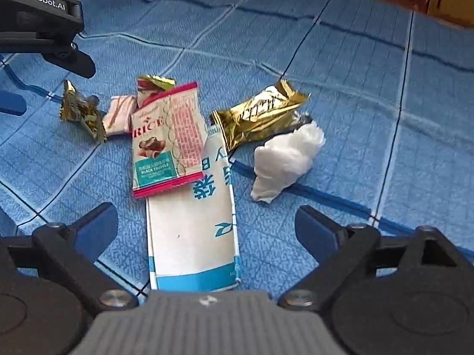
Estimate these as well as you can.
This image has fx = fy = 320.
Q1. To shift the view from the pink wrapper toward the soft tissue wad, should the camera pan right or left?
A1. Right

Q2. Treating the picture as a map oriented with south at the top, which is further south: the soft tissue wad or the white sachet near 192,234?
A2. The soft tissue wad

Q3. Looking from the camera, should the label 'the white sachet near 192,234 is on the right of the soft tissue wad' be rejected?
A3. Yes

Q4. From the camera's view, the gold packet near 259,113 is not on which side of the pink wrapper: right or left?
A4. Left

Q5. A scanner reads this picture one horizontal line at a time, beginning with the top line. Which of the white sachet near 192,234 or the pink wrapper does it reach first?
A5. The pink wrapper

